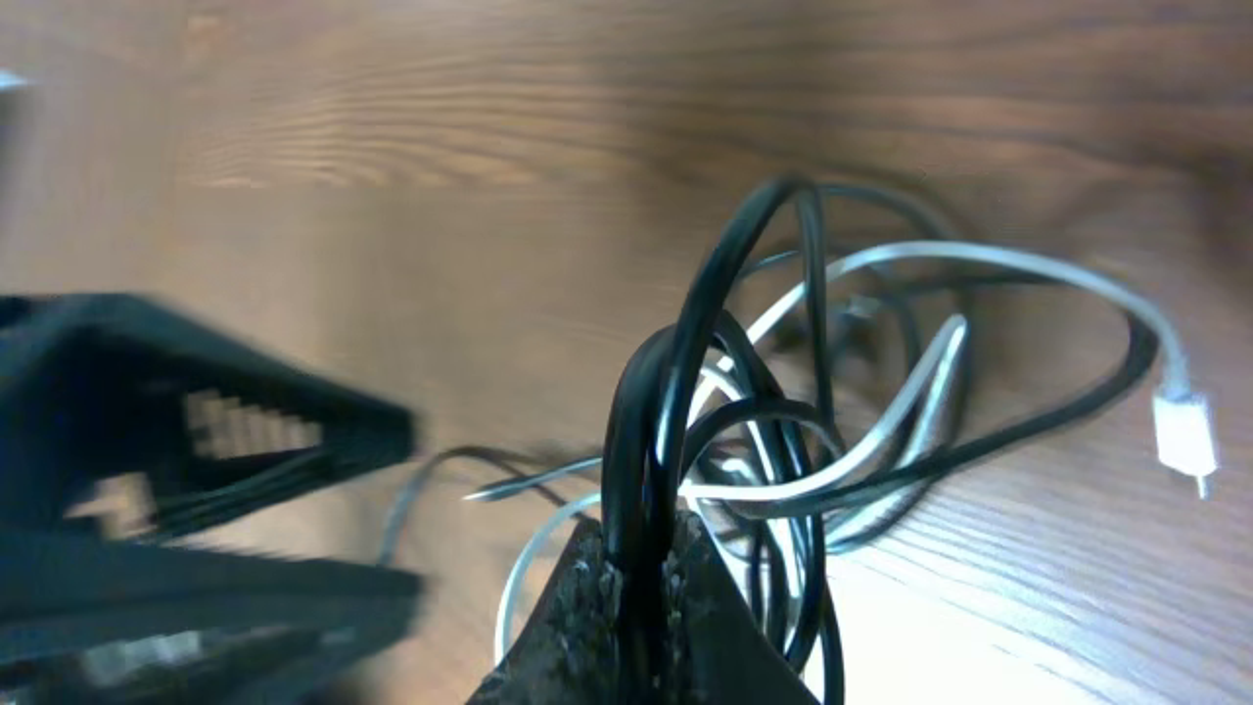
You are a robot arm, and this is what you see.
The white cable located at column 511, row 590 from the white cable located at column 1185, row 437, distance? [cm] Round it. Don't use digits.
thirty centimetres
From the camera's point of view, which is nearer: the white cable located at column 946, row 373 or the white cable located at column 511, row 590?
the white cable located at column 946, row 373
